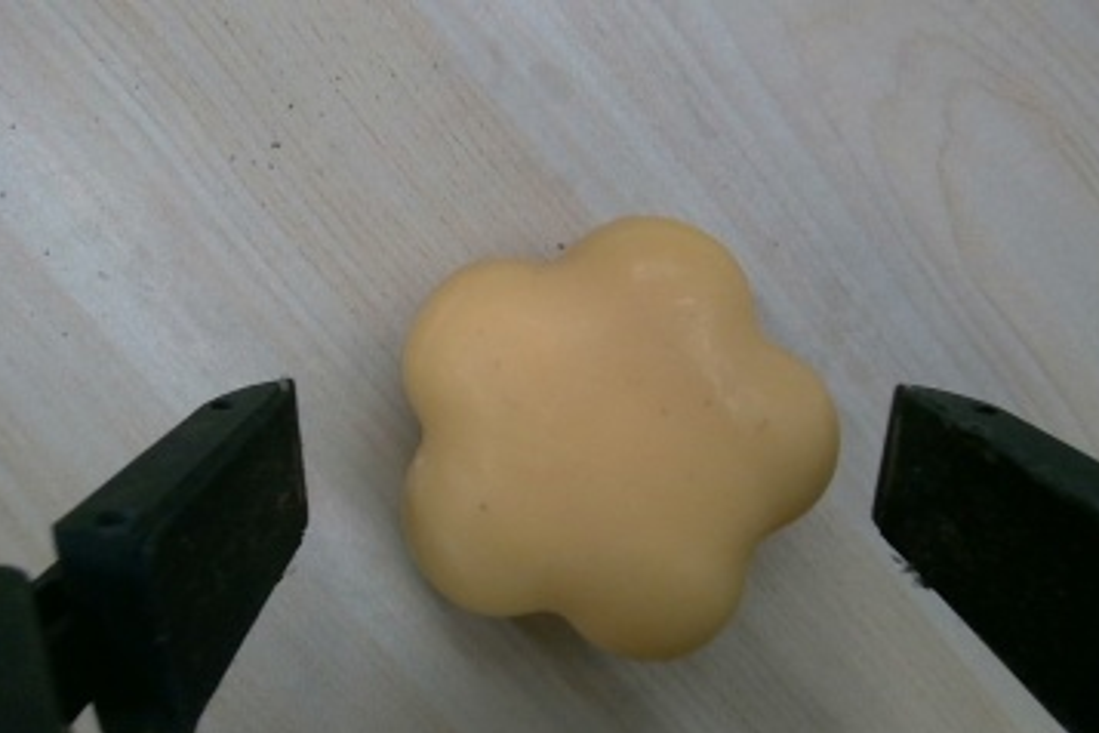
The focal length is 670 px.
The true width of the lobed yellow soap @ <632, 426> is 5.9 centimeters.
The depth of the lobed yellow soap @ <632, 426> is 9.1 centimeters.
